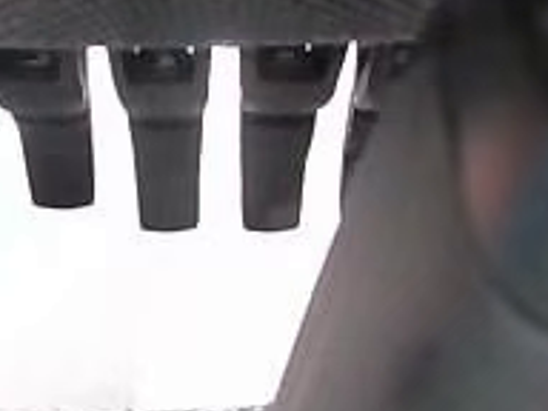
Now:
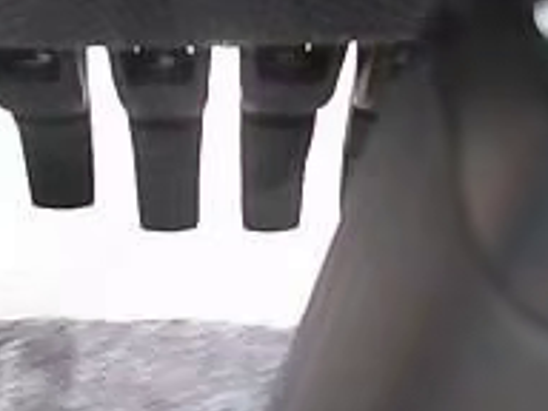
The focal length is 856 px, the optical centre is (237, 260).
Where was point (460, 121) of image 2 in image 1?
on the gripper
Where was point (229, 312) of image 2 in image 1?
hidden
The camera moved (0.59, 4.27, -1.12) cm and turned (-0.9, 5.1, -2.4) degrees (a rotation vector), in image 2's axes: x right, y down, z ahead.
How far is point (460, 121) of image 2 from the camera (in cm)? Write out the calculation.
Same point in image 1: it moves with the camera, so can't triangulate
Depth by eye ≈ 5.5 cm
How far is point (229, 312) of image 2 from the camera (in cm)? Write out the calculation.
Same point in image 1: hidden, so can't triangulate
Depth by eye ≈ 54.4 cm
